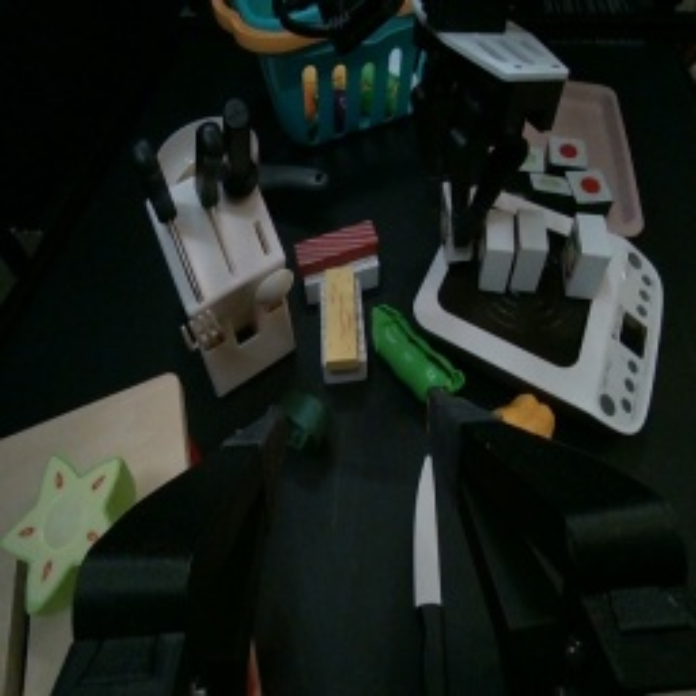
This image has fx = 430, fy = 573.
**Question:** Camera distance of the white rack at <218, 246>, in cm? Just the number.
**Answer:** 28.1

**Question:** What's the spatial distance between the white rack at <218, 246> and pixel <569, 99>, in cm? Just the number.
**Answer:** 46.9

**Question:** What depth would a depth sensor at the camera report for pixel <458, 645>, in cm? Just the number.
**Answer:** 26.2

